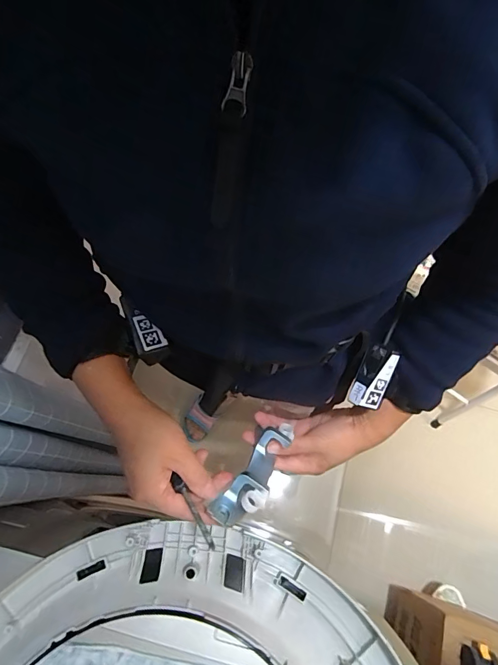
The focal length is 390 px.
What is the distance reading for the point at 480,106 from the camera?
165mm

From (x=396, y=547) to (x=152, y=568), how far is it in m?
1.893

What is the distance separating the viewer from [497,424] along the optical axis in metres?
1.492

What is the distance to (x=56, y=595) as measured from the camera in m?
0.371

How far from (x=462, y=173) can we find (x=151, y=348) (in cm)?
27.7

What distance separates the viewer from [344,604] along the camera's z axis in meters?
0.374

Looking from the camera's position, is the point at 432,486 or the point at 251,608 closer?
the point at 251,608

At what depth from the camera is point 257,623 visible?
14.23 inches

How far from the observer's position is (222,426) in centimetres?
115.8

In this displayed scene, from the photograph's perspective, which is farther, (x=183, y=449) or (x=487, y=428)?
(x=487, y=428)

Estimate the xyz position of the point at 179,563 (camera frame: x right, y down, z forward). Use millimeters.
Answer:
(-69, 227, 383)

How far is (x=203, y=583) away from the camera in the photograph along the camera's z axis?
1.231 ft

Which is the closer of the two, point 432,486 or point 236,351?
point 236,351

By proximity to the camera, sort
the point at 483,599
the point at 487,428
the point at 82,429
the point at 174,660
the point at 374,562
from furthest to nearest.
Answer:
1. the point at 374,562
2. the point at 487,428
3. the point at 483,599
4. the point at 82,429
5. the point at 174,660

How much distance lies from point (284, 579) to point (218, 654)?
0.089 metres

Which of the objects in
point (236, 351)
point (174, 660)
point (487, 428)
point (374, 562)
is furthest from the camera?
point (374, 562)

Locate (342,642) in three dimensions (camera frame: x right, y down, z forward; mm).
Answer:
(87, 289, 364)

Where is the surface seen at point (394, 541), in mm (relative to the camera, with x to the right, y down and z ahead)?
(716, 1033, 1925)

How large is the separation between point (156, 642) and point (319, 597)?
0.523ft

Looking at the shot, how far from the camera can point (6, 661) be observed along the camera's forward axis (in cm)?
34.5

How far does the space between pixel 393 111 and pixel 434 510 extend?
67.47 inches

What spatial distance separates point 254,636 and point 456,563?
1314 mm

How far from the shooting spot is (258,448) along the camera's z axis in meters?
0.452
